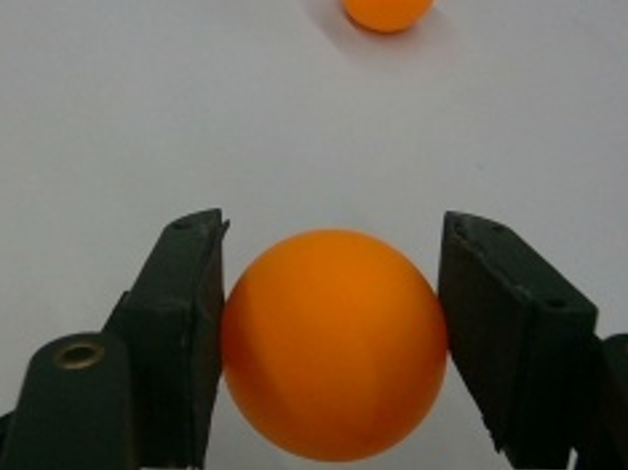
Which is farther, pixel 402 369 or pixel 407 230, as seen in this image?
pixel 407 230

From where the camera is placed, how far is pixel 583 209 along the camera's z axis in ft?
0.696

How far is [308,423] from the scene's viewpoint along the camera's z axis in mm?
81

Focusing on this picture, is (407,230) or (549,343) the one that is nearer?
(549,343)

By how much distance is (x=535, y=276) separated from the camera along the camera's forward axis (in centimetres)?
7.9

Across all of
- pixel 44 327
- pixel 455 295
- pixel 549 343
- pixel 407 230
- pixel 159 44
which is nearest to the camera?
pixel 549 343

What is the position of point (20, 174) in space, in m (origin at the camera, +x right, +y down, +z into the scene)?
(-0.094, -0.019, 0.180)

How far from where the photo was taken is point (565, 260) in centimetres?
19.9

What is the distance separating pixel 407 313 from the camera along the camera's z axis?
0.277ft

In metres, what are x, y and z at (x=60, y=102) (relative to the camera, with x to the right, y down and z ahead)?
(-0.089, -0.046, 0.197)

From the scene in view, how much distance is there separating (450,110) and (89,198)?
0.137 metres

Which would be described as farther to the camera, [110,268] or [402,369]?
[110,268]

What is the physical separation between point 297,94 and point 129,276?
0.094 metres

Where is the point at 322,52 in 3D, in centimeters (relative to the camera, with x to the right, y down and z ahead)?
(0.3, -7.3, 23.1)

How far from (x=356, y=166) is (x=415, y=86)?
0.163ft

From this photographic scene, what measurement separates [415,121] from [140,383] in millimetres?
171

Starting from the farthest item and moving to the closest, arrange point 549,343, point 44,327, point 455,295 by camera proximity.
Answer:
point 44,327 → point 455,295 → point 549,343

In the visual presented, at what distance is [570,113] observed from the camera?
0.777 ft

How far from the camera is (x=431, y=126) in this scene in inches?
8.67

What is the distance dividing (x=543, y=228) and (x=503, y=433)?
141 mm

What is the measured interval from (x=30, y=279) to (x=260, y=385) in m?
0.110

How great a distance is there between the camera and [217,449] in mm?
151

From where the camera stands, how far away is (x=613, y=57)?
260 millimetres
